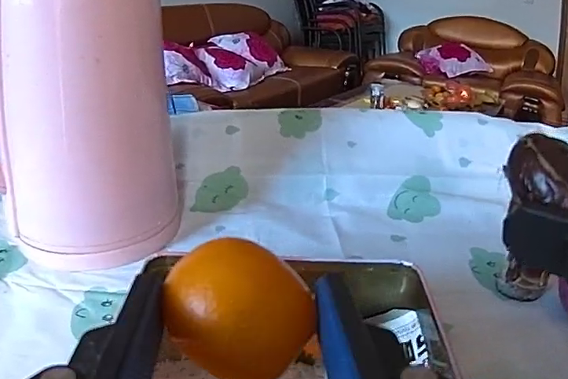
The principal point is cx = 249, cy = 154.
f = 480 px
Taking the camera as the origin, where is the pink kettle? Express it as x, y, z in mm along x right, y down, z forward. (-107, 2, 311)
